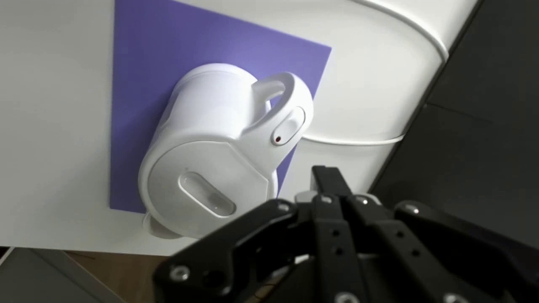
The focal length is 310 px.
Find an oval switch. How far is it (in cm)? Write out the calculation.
Location: (289, 126)
Opposite edges: (273, 144), (303, 111)
Apparent span = √((303 - 273)² + (144 - 111)²) = 45 px
True span ≈ 3.8 cm
Depth = focal length · true span / apparent span = 310 · 3.8 / 45 = 26.2 cm
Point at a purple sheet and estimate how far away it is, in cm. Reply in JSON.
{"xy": [134, 97], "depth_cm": 40.6}
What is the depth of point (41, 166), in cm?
45.0
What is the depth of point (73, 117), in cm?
41.6
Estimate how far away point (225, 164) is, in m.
0.257
